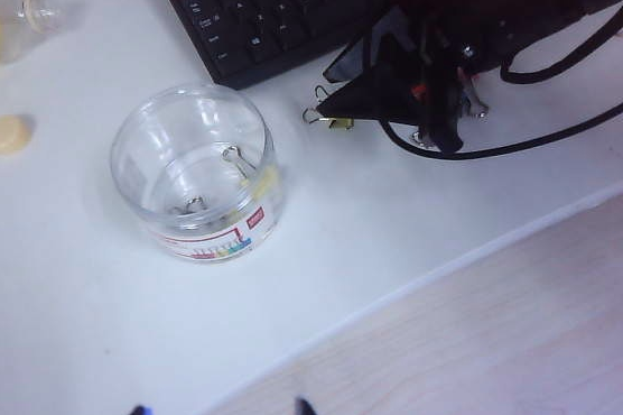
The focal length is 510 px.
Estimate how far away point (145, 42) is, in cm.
45.2
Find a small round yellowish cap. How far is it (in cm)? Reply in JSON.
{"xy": [7, 135], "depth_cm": 40.8}
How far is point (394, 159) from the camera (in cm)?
35.8
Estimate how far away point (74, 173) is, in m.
0.395
